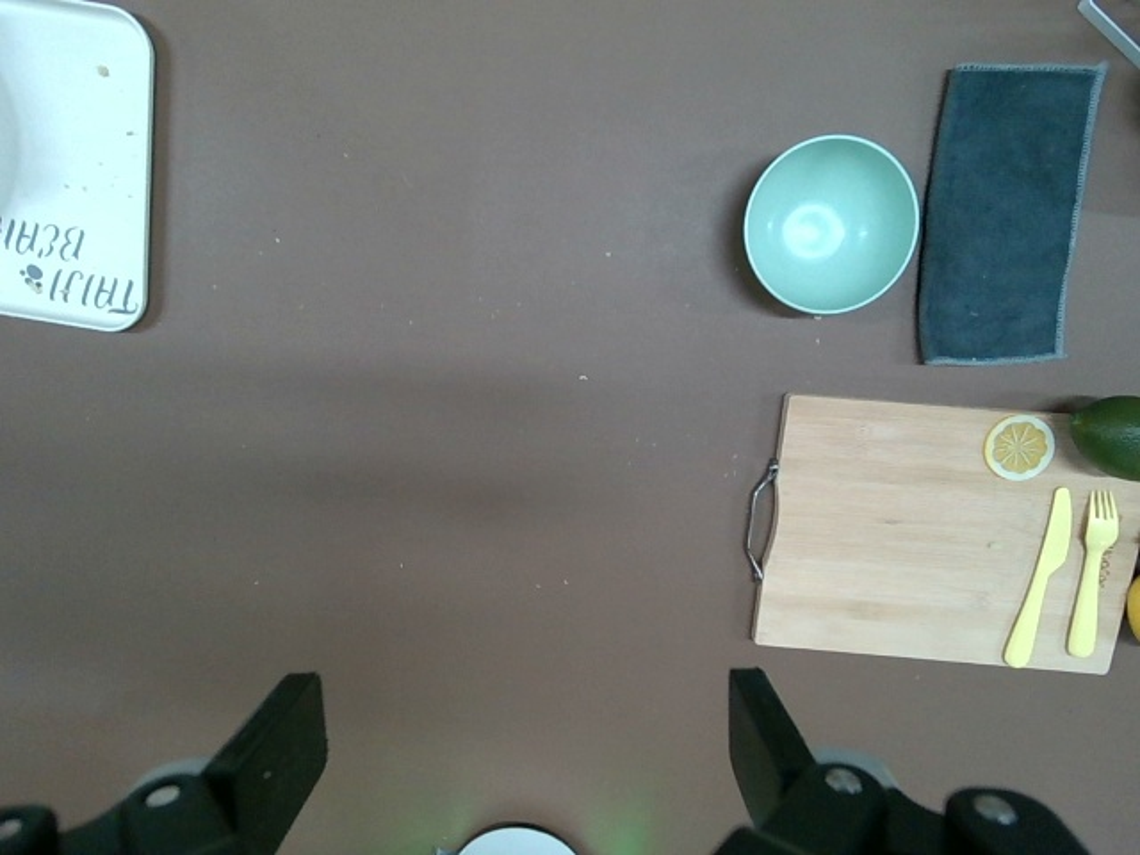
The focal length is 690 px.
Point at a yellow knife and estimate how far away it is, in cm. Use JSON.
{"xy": [1058, 533], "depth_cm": 60.3}
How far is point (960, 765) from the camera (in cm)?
66.2
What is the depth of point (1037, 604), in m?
0.62
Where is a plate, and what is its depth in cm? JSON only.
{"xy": [77, 61], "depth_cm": 57.9}
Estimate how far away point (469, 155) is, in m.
0.58
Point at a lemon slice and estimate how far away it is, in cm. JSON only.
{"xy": [1019, 444], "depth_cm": 58.8}
